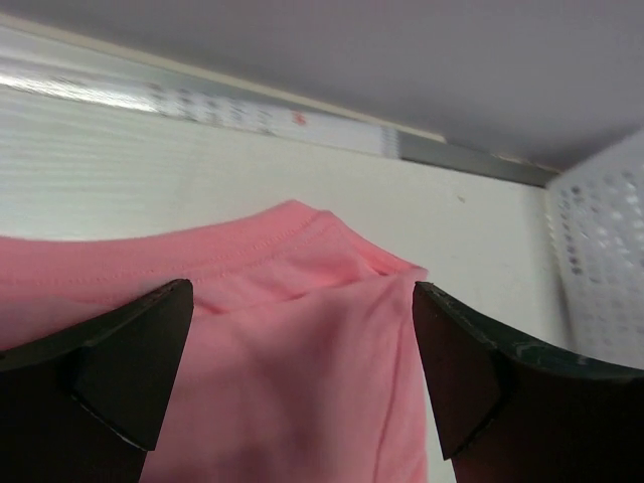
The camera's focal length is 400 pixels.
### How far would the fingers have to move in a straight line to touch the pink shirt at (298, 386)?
~2.2 inches

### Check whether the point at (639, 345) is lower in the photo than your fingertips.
yes

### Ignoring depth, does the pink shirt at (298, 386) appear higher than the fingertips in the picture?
no

